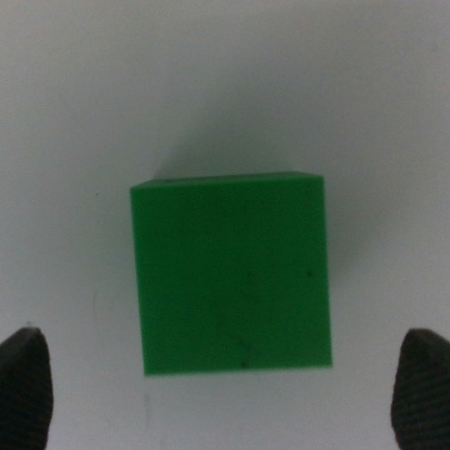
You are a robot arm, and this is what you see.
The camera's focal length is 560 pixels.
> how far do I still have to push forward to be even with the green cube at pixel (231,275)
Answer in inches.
1.3 inches forward.
